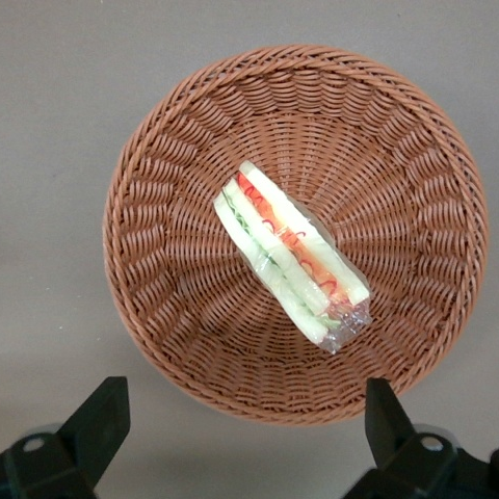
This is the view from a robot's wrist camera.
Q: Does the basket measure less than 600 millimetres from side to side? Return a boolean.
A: true
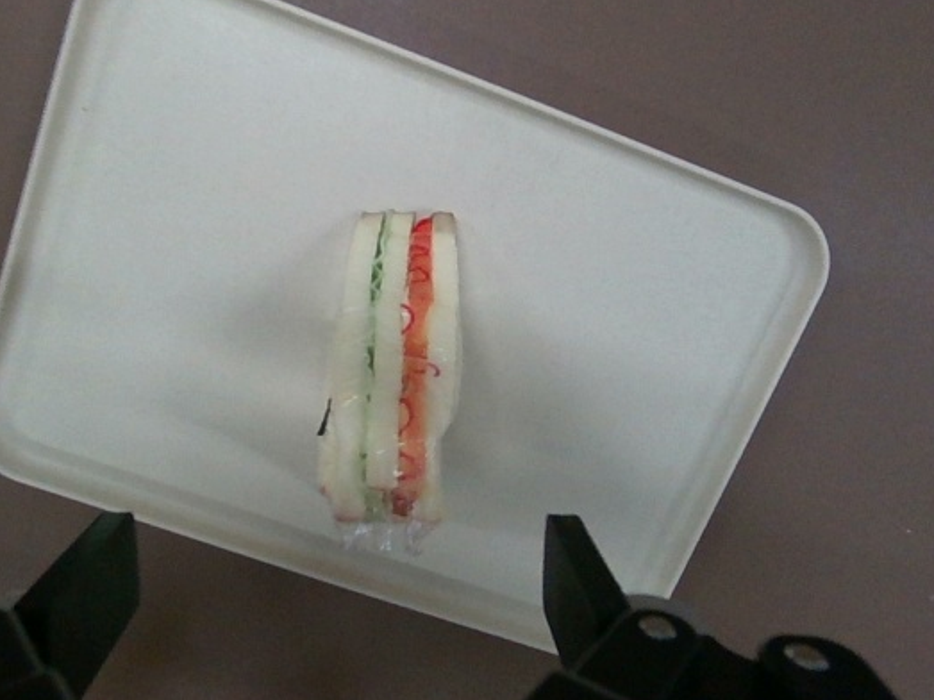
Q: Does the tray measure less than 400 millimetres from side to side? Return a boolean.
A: true
